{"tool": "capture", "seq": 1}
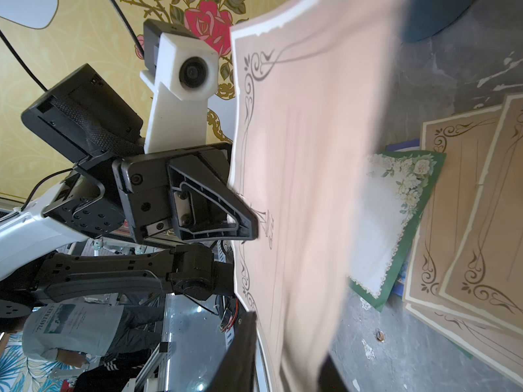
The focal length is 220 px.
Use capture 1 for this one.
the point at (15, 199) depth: 23 inches
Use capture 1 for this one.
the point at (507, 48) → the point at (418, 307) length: 10 inches
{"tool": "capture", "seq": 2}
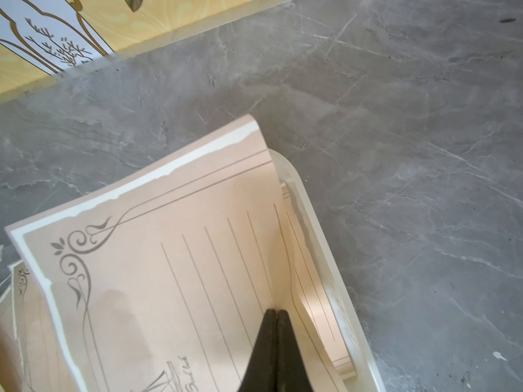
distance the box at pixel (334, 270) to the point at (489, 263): 6 inches
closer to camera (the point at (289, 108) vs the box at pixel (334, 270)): the box at pixel (334, 270)
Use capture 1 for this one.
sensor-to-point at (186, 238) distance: 6 inches
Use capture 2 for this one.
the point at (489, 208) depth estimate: 8 inches
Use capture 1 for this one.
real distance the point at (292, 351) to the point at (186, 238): 5 inches
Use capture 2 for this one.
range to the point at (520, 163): 8 inches
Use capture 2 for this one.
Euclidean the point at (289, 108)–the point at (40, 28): 14 inches
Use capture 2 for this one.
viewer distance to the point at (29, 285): 11 inches
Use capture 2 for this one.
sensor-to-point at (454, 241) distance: 8 inches
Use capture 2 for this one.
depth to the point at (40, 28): 13 inches
